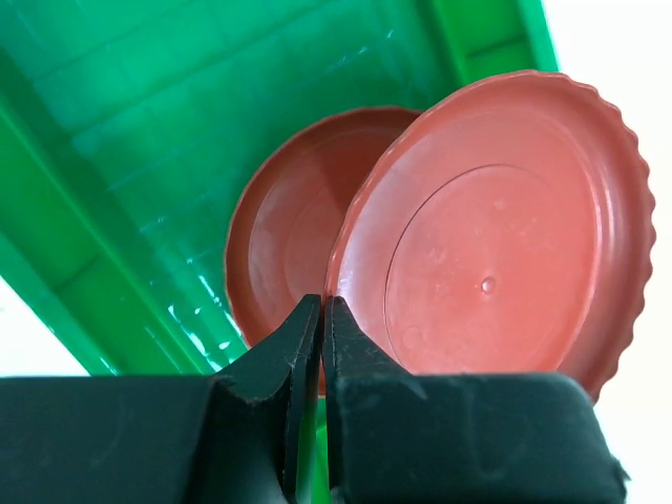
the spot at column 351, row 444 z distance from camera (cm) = 3.1
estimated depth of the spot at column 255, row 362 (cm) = 8.5
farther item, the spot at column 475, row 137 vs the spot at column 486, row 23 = spot at column 486, row 23
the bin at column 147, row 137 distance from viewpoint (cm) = 20.8
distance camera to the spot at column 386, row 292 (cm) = 15.4
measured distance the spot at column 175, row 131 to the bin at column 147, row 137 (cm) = 1.4
